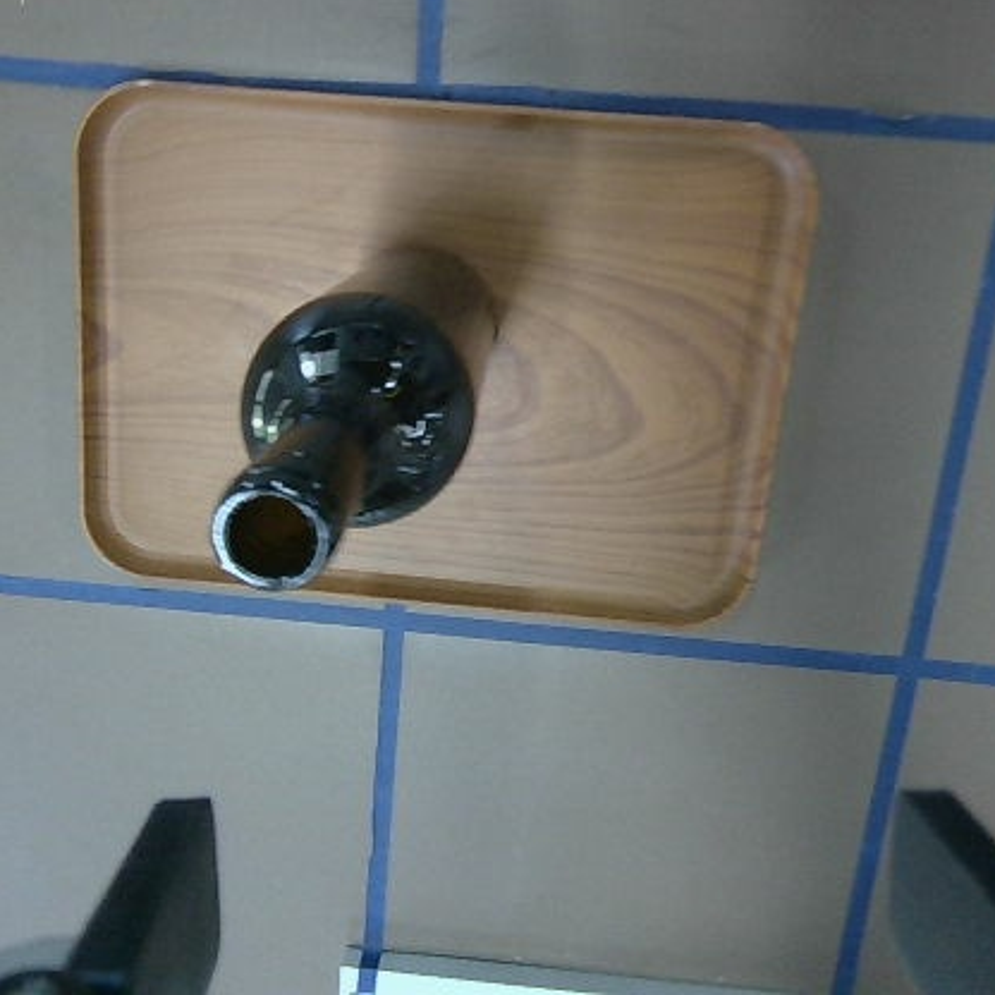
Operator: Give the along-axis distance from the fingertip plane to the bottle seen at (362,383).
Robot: approx. 16 cm
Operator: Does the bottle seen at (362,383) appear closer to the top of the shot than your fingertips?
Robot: yes
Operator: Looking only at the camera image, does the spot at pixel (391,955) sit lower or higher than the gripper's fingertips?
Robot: lower
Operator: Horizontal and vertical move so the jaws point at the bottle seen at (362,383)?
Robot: left 4 cm; up 5 cm
